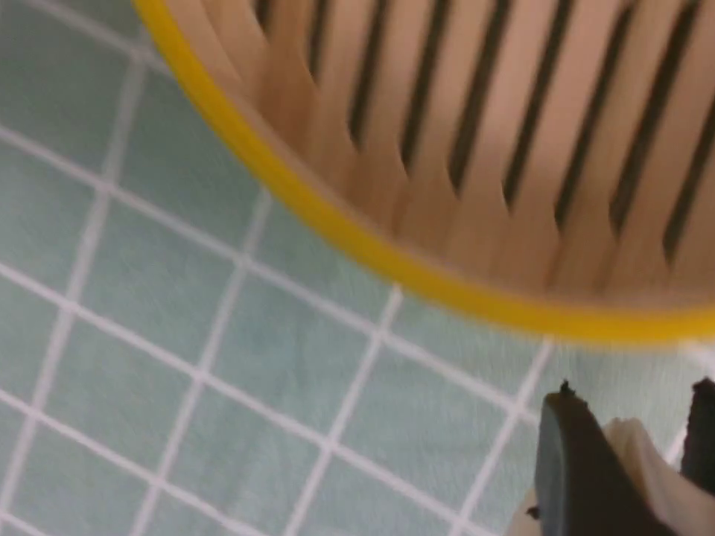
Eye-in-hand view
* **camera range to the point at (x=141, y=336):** 22.9 centimeters
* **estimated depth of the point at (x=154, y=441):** 23.5 centimeters
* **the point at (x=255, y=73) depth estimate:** 18.2 centimeters
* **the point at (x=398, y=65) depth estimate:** 17.6 centimeters
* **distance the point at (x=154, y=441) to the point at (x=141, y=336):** 3.8 centimeters
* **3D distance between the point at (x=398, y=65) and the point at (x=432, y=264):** 5.8 centimeters
